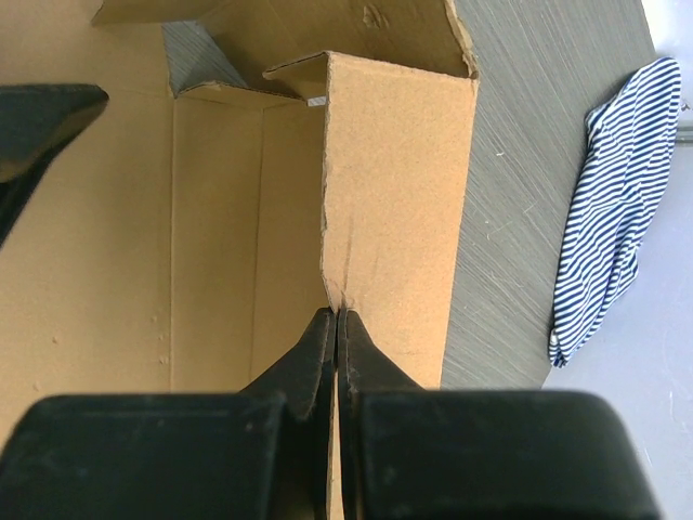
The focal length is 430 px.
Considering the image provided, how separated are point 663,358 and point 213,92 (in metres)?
0.68

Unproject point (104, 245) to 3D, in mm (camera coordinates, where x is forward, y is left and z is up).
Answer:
(255, 143, 12)

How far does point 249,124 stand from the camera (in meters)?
0.29

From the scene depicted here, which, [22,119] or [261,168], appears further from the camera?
[261,168]

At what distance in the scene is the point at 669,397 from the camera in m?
0.57

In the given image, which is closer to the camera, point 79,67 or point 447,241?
point 447,241

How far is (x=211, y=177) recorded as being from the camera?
28.2 centimetres

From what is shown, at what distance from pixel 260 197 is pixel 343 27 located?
0.506 ft

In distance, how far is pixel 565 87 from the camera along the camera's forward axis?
48.6cm

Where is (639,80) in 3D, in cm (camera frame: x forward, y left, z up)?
(56.2, -39.9, 24.6)

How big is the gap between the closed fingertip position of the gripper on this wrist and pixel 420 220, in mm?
46

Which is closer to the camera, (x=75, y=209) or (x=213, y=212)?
(x=75, y=209)

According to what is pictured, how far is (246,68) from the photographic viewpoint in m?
0.26

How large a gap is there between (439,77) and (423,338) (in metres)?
0.10

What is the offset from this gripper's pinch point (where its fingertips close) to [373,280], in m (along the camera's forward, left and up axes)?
(0.000, -0.014, 0.013)

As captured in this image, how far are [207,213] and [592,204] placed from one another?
1.654ft

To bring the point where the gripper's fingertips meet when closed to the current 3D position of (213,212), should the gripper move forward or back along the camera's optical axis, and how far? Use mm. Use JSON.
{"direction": "forward", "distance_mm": 140}

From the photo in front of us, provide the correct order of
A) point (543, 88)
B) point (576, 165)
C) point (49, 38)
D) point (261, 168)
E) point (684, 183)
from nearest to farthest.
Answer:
point (49, 38) → point (261, 168) → point (543, 88) → point (576, 165) → point (684, 183)

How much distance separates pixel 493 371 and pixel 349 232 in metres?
0.46

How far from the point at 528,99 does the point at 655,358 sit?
42.7 cm

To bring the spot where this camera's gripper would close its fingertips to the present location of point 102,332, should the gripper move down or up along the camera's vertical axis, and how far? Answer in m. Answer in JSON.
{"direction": "down", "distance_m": 0.024}

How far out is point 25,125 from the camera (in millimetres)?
103

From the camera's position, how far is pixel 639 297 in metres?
0.66

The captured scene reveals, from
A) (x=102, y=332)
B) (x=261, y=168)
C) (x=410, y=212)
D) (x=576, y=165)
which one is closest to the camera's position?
(x=410, y=212)

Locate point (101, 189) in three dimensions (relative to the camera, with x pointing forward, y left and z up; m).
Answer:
(0.247, 0.140, 0.044)

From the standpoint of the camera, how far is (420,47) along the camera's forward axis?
0.497 feet

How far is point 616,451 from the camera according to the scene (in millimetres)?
31
